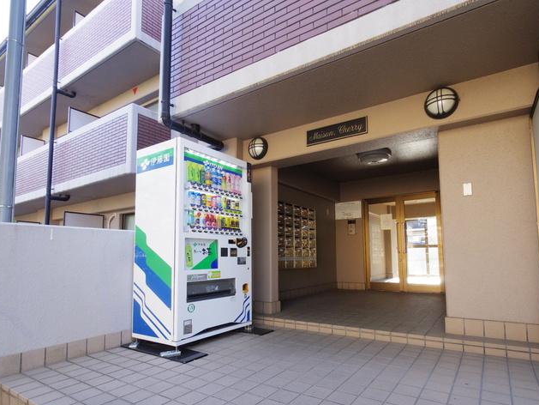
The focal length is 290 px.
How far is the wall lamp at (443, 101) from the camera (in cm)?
267.2
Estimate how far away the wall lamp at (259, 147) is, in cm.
374.2
